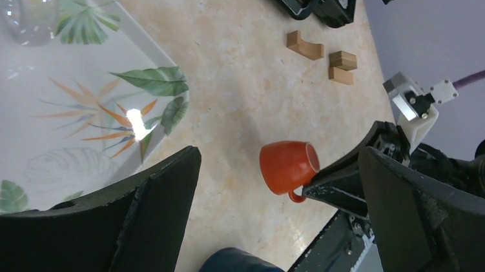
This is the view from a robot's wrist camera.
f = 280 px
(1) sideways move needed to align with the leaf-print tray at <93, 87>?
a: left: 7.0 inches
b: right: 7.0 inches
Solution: a
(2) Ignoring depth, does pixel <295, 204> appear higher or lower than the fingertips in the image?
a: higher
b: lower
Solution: b
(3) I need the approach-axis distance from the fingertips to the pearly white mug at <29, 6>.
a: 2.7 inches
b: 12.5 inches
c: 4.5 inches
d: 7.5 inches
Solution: a
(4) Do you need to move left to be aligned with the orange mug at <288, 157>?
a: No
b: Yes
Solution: a
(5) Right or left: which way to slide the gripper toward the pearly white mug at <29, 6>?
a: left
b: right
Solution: a
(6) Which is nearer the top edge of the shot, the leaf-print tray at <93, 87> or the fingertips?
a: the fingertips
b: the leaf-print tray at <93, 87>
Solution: b
